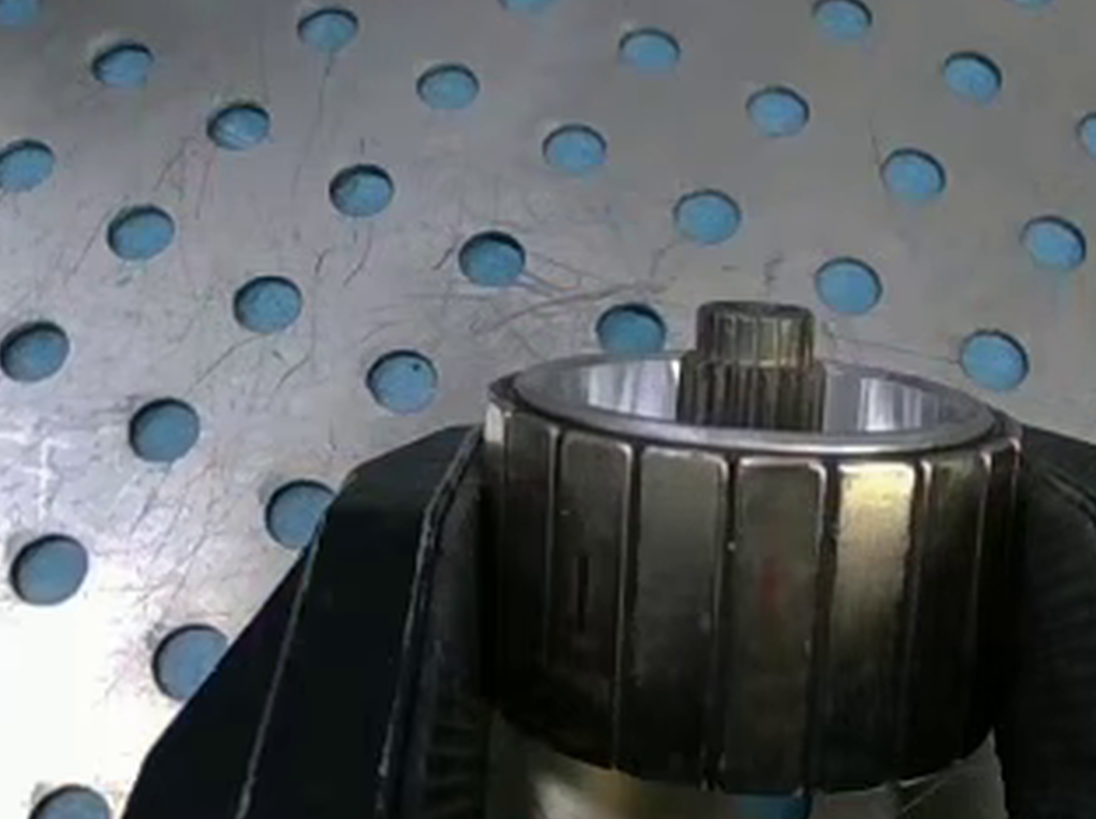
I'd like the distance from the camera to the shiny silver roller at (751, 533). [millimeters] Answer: Somewhere near 82 millimeters.
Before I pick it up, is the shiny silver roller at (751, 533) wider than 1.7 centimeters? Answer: yep
